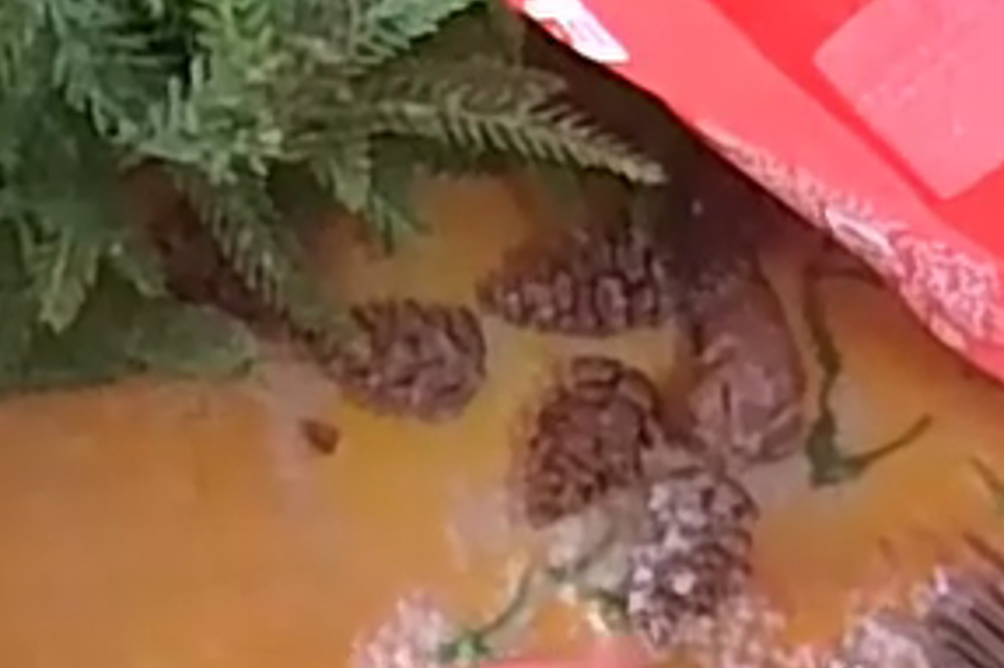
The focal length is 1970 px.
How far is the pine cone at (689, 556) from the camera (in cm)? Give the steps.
Edge pixels: (716, 468), (662, 646)
True size ~ 3.5 cm
Size in pixels = sqrt((716 - 662)**2 + (646 - 468)**2) = 186 px
Distance from the camera = focal length * true size / size in pixels = 1970 * 3.5 / 186 = 37.1 cm
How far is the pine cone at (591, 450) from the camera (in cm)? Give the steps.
Edge pixels: (582, 354), (582, 514)
True size ~ 3.1 cm
Size in pixels = 514 - 354 = 160 px
Distance from the camera = focal length * true size / size in pixels = 1970 * 3.1 / 160 = 38.2 cm
